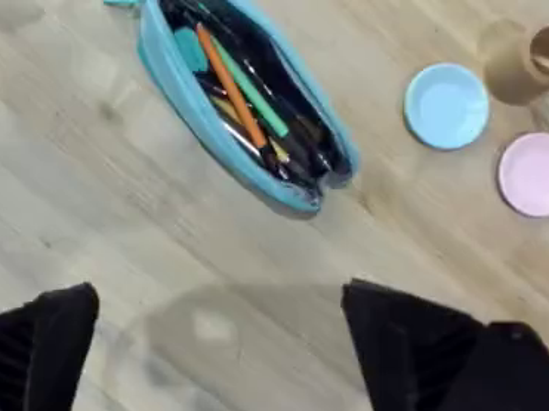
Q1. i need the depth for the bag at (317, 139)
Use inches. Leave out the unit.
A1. 18.2

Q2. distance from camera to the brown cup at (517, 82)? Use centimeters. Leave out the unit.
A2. 48.2

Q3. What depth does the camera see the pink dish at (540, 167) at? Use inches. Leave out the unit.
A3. 20.2

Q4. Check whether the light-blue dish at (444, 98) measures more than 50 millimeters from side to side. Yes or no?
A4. yes

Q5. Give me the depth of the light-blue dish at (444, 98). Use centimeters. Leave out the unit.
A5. 50.6

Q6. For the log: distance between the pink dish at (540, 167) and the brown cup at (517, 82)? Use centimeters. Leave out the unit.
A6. 8.7

